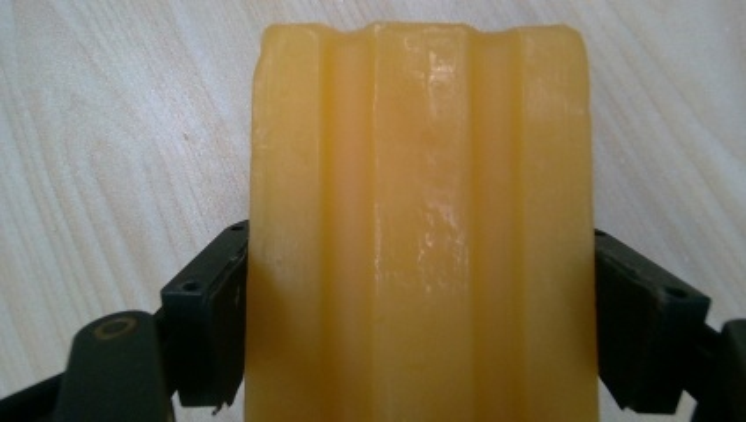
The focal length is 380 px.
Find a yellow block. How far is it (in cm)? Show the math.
Position in the image: (419, 229)
Opposite edges: (250, 222), (592, 222)
Apparent size = 592 − 250 = 342 px
Real size ≈ 6.7 cm
Depth = focal length × real size / apparent size = 380 × 6.7 / 342 = 7.4 cm
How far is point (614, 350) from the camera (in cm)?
7.1
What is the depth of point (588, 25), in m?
0.111
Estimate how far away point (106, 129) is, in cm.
11.1
